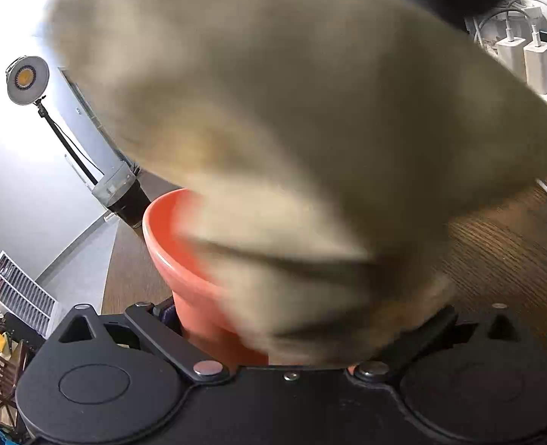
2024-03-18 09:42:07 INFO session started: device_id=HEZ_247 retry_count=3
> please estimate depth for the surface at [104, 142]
9.7 feet, roughly.
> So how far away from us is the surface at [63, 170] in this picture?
Somewhere near 8.1 feet.
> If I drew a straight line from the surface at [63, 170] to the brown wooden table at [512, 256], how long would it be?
The distance is about 11.3 feet.
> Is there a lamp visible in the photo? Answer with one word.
Yes
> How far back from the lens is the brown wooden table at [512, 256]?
Maybe 0.5 feet.
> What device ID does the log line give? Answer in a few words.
HEZ_247
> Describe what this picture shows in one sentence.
A blurry beige object, possibly cloth, fills much of the view in front of an orange-red container on a brown wooden table, with black gripper parts along the bottom edge and a lamp in the background.
